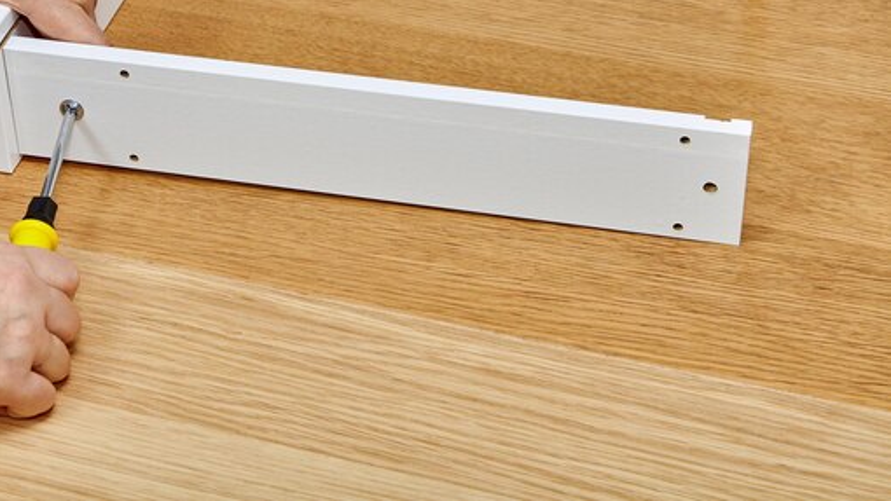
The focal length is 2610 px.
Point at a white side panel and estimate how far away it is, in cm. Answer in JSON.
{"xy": [386, 137], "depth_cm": 145.5}
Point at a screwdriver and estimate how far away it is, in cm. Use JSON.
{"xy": [44, 203], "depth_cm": 143.6}
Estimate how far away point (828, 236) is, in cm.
145.3
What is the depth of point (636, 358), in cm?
137.8
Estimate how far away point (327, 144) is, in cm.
146.8
